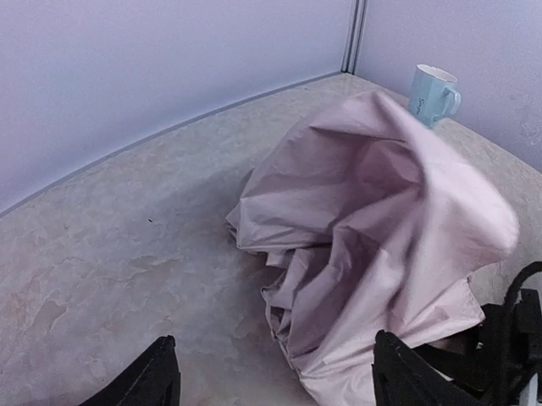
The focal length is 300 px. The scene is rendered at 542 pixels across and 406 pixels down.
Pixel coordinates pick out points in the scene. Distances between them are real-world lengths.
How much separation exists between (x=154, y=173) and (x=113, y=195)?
0.062 metres

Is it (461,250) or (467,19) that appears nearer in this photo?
(461,250)

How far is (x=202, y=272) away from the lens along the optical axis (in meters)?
0.268

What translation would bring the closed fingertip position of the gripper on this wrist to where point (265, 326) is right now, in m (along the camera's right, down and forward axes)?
(-0.006, 0.051, 0.139)

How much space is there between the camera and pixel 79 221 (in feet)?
0.988

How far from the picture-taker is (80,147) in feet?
1.262

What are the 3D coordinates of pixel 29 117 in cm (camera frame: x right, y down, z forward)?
(-32.7, -11.5, 29.8)

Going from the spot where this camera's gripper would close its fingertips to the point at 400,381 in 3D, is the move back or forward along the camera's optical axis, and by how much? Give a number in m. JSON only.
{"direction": "back", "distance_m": 0.022}

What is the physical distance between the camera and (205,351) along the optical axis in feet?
0.700

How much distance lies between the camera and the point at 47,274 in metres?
0.244

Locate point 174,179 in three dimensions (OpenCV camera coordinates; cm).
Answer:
(-12.2, -3.0, 36.4)

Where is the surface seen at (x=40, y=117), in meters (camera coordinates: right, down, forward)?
(-0.316, -0.117, 0.311)

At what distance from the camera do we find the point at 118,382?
0.203 feet

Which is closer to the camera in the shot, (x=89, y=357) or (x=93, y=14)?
(x=89, y=357)

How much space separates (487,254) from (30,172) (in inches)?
20.37

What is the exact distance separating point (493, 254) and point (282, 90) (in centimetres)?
56.9

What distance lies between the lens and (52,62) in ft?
0.938

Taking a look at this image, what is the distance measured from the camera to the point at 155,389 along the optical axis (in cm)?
7.4

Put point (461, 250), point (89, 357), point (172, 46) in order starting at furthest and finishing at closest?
point (172, 46) > point (89, 357) > point (461, 250)

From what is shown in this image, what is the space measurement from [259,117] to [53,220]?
0.354 m

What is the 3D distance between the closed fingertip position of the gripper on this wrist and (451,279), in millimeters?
116

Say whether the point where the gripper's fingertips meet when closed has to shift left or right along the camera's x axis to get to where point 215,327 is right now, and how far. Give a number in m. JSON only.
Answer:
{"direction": "left", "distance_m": 0.048}

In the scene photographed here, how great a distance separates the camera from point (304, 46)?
2.032ft

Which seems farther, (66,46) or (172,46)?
(172,46)

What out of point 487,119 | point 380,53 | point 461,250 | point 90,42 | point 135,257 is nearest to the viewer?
point 461,250

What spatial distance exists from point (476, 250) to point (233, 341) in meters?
0.187

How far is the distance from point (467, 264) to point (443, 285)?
1.9 cm
